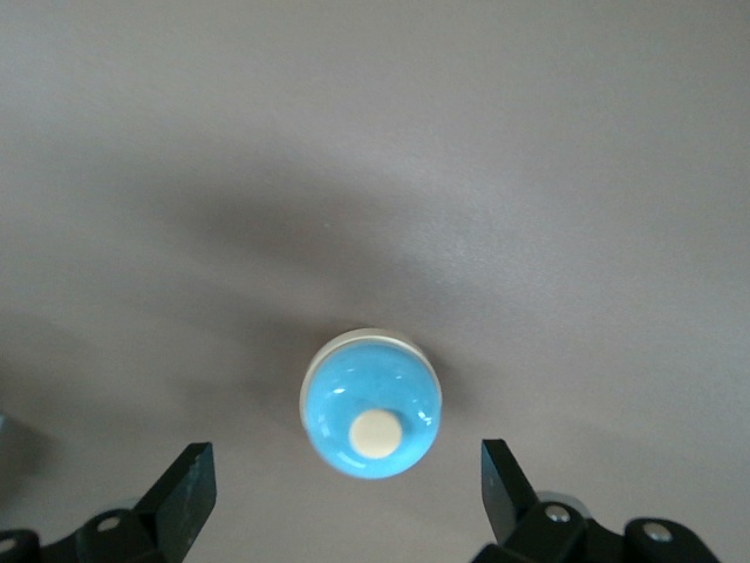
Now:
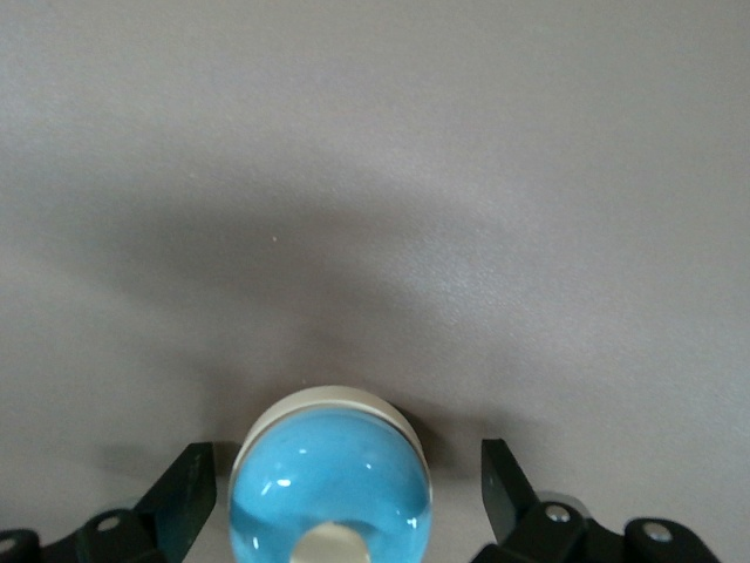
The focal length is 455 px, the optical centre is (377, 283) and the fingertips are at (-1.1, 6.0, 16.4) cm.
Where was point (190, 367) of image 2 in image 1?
[255, 314]
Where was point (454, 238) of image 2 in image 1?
[453, 221]
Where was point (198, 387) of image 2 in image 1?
[262, 327]
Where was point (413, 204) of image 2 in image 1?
[423, 197]
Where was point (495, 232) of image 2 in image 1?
[484, 216]
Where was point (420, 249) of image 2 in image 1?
[429, 229]
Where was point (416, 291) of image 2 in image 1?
[427, 260]
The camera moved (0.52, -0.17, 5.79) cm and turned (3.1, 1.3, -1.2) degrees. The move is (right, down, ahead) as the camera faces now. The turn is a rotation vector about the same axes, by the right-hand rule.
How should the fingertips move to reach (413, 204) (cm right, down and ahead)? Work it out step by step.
In image 1: (423, 197)
Lens distortion: small
With the camera's turn undone = (423, 197) rotated by (-3.1, -1.3, 1.2) degrees = (414, 223)
Shift in y = 223 - 204 = 19 px
Pixels from centre = 223 - 283 = -60 px
Depth = (focal length * move down - pixels from centre * move ahead) / shift = (455 * (-0.17) - (-60) * 5.79) / 19 = (-77.35 - (-347.4)) / 19 = 270.05 / 19 = 14.2 cm
Right of the camera = (x - centre x) * depth / focal length = (413 - 377) * 14.2 / 455 = 1.1 cm
Down from the camera = (y - centre y) * depth / focal length = (204 - 283) * 14.2 / 455 = -2.5 cm
Offset = (right, down, depth) - fingertips = (1.1, -2.5, 14.2) - (-1.1, 6.0, 16.4) = (2.2, -8.5, -2.2) cm
Between the fingers? no
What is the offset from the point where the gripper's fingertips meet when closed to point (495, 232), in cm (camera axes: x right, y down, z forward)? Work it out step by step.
In image 1: (484, 216)
Lens distortion: small
With the camera's turn undone = (484, 216) rotated by (-3.1, -1.3, 1.2) degrees = (474, 243)
Shift in x = 474 - 495 = -21 px
Pixels from centre = 474 - 377 = 97 px
Depth = (focal length * move right - pixels from centre * move ahead) / shift = (455 * 0.52 - 97 * 5.79) / (-21) = (236.6 - 561.63) / (-21) = -325.03 / (-21) = 15.5 cm
Right of the camera = (x - centre x) * depth / focal length = (495 - 377) * 15.5 / 455 = 4.0 cm
Down from the camera = (y - centre y) * depth / focal length = (232 - 283) * 15.5 / 455 = -1.7 cm
Offset = (right, down, depth) - fingertips = (4.0, -1.7, 15.5) - (-1.1, 6.0, 16.4) = (5.1, -7.7, -0.9) cm
Between the fingers? no
